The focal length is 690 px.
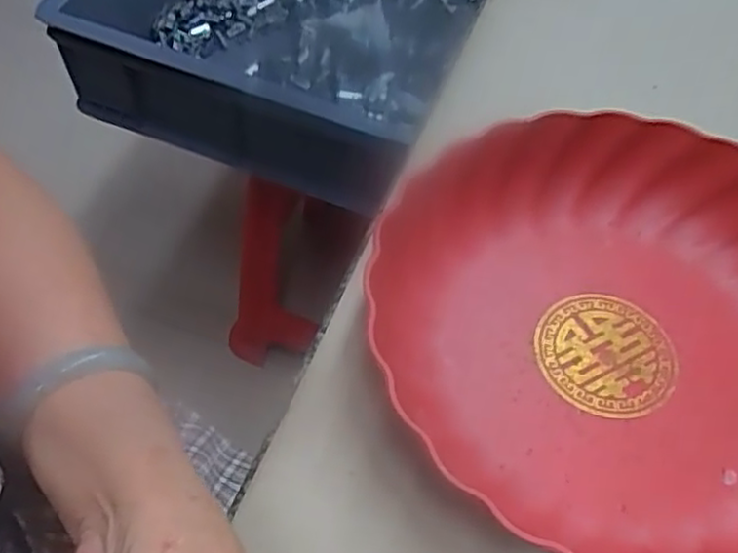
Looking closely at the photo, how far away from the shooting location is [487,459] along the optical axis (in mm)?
311

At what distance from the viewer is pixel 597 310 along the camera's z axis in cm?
36.6

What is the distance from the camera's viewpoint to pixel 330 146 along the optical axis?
67.5cm

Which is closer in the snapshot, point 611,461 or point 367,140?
point 611,461

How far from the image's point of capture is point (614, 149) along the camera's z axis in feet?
1.288

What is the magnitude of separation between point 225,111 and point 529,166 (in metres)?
0.387

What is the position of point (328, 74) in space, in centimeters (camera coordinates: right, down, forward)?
(-4.8, -22.3, 81.3)

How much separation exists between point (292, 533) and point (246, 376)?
882 mm

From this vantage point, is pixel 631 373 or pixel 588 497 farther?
pixel 631 373

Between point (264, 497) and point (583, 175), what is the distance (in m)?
0.246

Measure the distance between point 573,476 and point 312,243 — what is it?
728 millimetres

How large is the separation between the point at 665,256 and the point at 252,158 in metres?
0.450

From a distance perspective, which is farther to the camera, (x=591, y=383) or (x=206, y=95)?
(x=206, y=95)

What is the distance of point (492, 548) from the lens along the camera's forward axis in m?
0.288

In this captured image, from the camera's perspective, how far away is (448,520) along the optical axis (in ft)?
0.961

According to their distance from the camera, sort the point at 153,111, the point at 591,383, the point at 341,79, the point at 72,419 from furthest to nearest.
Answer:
the point at 341,79
the point at 153,111
the point at 591,383
the point at 72,419

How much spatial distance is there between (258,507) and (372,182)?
44.3 cm

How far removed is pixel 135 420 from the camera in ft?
0.863

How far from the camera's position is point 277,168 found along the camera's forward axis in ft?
2.381

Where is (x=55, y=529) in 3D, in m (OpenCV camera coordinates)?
(-0.156, 0.125, 0.324)

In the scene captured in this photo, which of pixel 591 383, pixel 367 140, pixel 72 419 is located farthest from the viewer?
pixel 367 140

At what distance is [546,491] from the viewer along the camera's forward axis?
30.5 cm

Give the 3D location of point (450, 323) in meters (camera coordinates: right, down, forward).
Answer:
(0.041, 0.025, 0.351)
